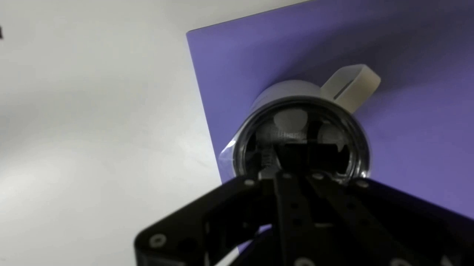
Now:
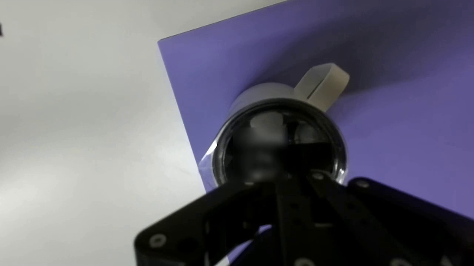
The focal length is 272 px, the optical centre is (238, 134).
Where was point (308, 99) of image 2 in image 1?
[335, 100]
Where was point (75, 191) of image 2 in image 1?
[96, 176]
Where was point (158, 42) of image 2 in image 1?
[186, 33]
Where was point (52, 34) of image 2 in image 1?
[83, 22]
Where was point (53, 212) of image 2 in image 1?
[74, 195]
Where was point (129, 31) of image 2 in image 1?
[158, 22]
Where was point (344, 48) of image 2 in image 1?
[374, 49]
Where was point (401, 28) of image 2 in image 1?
[435, 31]
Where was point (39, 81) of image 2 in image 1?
[68, 68]
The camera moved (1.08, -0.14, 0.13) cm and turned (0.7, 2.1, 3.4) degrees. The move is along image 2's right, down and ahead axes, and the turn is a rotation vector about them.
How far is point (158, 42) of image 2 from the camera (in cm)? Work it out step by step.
Match in image 1: (186, 33)
Lens distortion: small
Corrected for the turn = (186, 33) rotated by (-0.7, -2.1, -3.4) degrees = (170, 40)
Parallax in x = 170 - 158 = 12 px
Pixels from centre = 170 - 238 = -68 px
Depth = (focal length · move right - pixels from centre · move ahead) / parallax = (272 · 1.08 - (-68) · 0.13) / 12 = (293.76 - (-8.84)) / 12 = 302.6 / 12 = 25.2 cm
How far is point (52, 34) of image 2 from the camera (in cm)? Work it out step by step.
Match in image 1: (83, 22)
Lens distortion: small
Corrected for the turn = (83, 22) rotated by (-0.7, -2.1, -3.4) degrees = (64, 33)
Parallax in x = 64 - 52 = 12 px
Pixels from centre = 64 - 238 = -174 px
Depth = (focal length · move right - pixels from centre · move ahead) / parallax = (272 · 1.08 - (-174) · 0.13) / 12 = (293.76 - (-22.62)) / 12 = 316.38 / 12 = 26.4 cm
